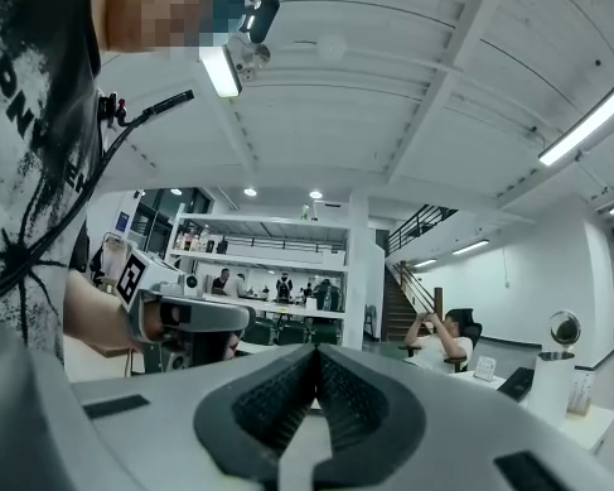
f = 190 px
If you stretched a string from point (187, 313) straight to point (496, 303), how long would it be?
Answer:
5.45 m.
Now determine: point (483, 292) or point (457, 104), which is farther from the camera?
Answer:
Point (483, 292).
What depth would a depth sensor at the camera report for point (494, 208)?
Answer:
2.27 m.
What's the length of the vector from point (494, 208) to point (483, 292)?
Answer:
2.51 m.
